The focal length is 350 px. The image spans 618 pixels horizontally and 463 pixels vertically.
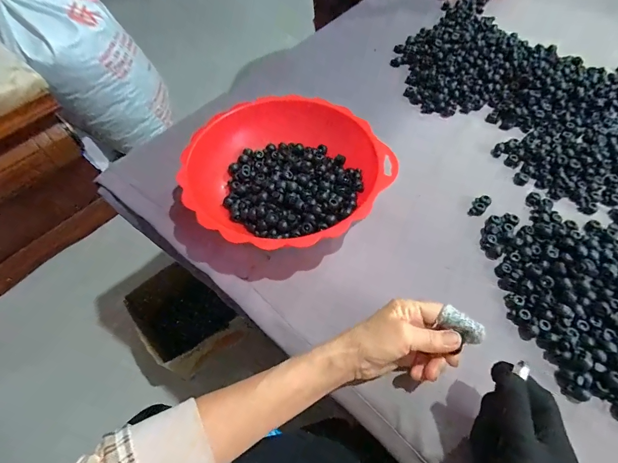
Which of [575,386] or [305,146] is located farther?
[305,146]

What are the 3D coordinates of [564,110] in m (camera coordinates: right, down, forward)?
(0.411, -0.195, 0.559)

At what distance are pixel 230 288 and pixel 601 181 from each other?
1.717 feet

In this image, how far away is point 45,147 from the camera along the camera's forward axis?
89.0 centimetres

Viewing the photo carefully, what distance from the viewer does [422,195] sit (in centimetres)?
47.7

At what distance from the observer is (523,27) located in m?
0.731

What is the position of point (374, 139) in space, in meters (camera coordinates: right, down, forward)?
(0.084, -0.117, 0.443)

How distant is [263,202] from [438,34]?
0.504 m

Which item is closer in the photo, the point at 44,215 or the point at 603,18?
the point at 603,18

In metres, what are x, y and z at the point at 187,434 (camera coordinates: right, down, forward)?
(-0.102, 0.169, 0.291)

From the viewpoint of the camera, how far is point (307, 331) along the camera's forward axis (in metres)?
0.388

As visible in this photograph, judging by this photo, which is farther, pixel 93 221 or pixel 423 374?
pixel 93 221

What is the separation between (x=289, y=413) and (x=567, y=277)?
13.15 inches

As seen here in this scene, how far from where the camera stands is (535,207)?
464mm

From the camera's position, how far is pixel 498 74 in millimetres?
597

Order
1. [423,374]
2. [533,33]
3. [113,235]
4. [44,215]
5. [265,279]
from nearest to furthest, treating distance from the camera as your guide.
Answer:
[423,374]
[265,279]
[533,33]
[44,215]
[113,235]

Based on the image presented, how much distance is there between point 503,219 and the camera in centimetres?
45.0

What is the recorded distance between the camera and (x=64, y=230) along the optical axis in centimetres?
113.4

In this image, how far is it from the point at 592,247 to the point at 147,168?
60.7 cm

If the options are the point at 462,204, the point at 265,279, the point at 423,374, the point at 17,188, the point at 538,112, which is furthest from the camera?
the point at 17,188

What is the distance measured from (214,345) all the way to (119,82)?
2.837 feet

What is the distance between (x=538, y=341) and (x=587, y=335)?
47 mm

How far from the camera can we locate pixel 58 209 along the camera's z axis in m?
1.072
